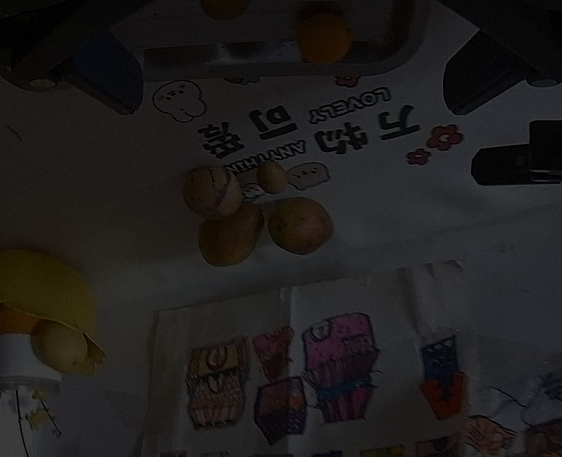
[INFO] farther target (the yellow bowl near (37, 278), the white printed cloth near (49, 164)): yellow bowl
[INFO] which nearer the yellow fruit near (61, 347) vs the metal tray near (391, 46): metal tray
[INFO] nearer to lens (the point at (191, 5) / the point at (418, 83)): point at (191, 5)
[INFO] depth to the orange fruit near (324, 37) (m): 0.272
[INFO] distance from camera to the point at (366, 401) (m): 0.420
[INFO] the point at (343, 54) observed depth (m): 0.284
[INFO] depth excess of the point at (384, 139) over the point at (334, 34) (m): 0.107
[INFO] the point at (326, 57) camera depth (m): 0.281
